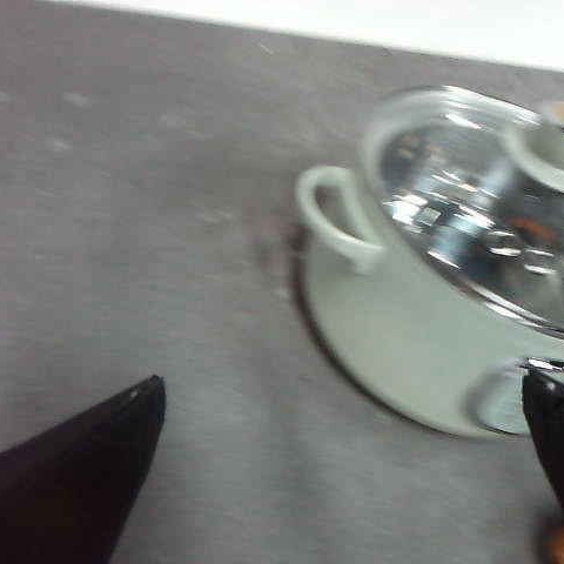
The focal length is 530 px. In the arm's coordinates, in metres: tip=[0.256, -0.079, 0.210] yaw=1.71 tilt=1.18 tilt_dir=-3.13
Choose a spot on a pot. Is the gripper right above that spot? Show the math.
Pot: pixel (418, 341)
Where the gripper would land: below the picture
Offset right in the picture ≈ 0.077 m
Offset up in the picture ≈ 0.120 m
Picture right, in the arm's axes = (cos(yaw), sin(yaw)) = (cos(1.71), sin(1.71)) = (-0.139, 0.990)
Picture up, in the arm's axes = (-sin(yaw), cos(yaw)) = (-0.990, -0.139)
Move = offset right · picture right + offset up · picture up = 0.077 · (-0.139, 0.990) + 0.120 · (-0.990, -0.139) = (-0.130, 0.060) m
Target = tip + move = (0.256, -0.079) + (-0.130, 0.060) = (0.126, -0.019) m
Distance to move = √((-0.130)² + 0.060²) = 0.143 m
Lined up (within 0.02 m)? 0.143 ≥ 0.02, so no
